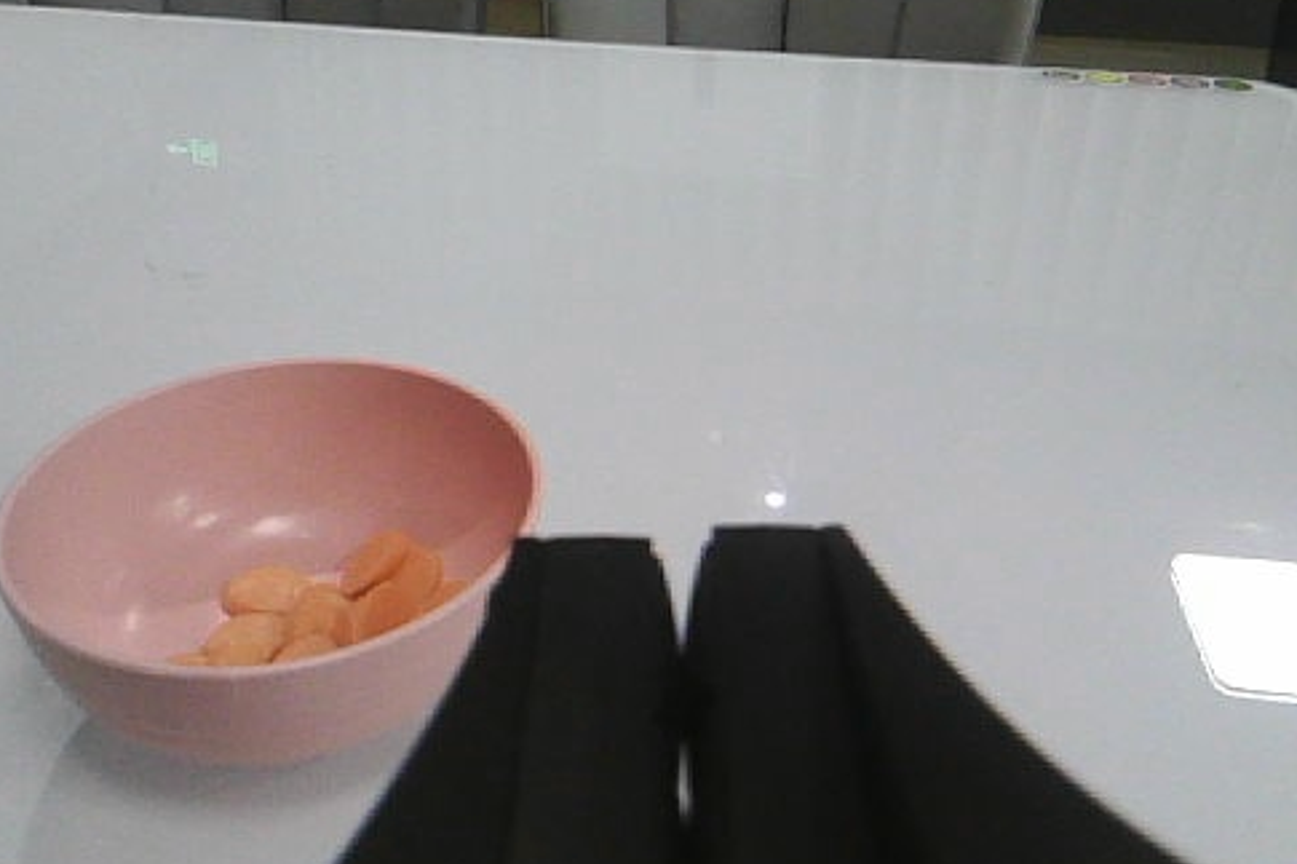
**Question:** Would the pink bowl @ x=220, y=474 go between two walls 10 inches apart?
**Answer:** Yes.

